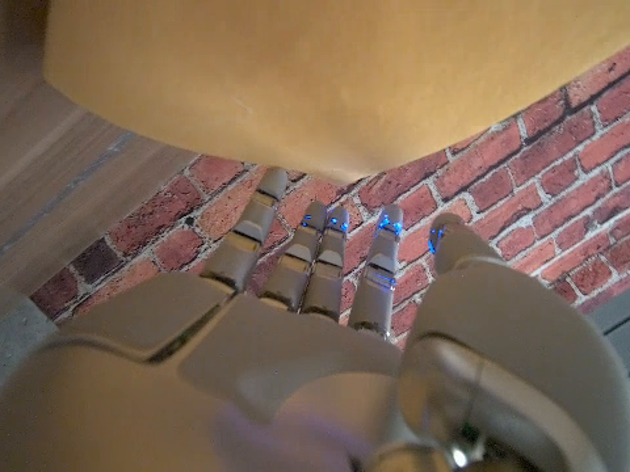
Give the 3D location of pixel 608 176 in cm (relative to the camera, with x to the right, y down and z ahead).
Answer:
(62.4, -11.8, 55.8)

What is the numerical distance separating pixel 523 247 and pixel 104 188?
743 mm

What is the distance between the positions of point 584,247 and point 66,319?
111.3cm

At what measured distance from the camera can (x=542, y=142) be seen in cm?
53.5

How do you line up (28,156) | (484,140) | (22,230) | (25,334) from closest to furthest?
1. (28,156)
2. (22,230)
3. (484,140)
4. (25,334)

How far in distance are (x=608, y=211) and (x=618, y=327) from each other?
0.653 meters

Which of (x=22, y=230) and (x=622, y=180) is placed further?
(x=622, y=180)

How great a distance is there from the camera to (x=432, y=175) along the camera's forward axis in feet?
1.802

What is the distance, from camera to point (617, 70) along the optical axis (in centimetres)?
50.2

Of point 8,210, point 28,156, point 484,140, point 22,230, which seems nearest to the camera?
point 28,156

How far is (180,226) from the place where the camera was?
22.63 inches

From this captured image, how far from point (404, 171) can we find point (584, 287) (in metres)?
0.527

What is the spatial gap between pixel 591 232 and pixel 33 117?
889 mm

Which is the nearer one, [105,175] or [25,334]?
[105,175]

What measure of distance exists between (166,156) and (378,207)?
35.9cm

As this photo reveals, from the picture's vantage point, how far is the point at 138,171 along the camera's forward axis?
0.389m

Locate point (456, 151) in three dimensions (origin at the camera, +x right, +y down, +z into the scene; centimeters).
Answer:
(27.3, -15.0, 53.8)

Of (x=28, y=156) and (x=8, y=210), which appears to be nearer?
(x=28, y=156)

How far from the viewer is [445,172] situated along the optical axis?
548 mm

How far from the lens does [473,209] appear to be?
571mm

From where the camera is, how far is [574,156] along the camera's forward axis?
0.544m

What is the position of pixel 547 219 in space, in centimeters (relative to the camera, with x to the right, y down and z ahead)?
(50.8, -3.3, 58.3)

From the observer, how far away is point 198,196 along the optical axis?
1.835ft
